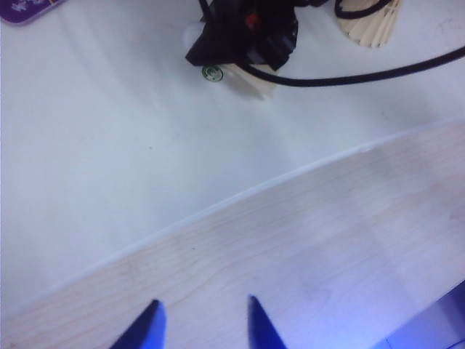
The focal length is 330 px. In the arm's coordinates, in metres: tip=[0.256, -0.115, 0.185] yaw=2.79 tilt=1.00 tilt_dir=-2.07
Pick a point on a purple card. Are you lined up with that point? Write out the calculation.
Purple card: pixel (19, 11)
Going straight down, the gripper lands at: (168, 329)
Gap right in the picture: about -0.138 m
Gap up in the picture: about 0.205 m
Picture right, in the arm's axes = (cos(yaw), sin(yaw)) = (cos(2.79), sin(2.79)) = (-0.939, 0.344)
Picture up, in the arm's axes = (-sin(yaw), cos(yaw)) = (-0.344, -0.939)
Move = gap right * picture right + gap up * picture up = -0.138 * (-0.939, 0.344) + 0.205 * (-0.344, -0.939) = (0.059, -0.240) m
Goal = tip + move = (0.256, -0.115) + (0.059, -0.240) = (0.315, -0.355) m
Distance to move = sqrt(0.059^2 + (-0.240)^2) = 0.247 m
Lined up (within 0.02 m)? 0.247 >= 0.02, so no
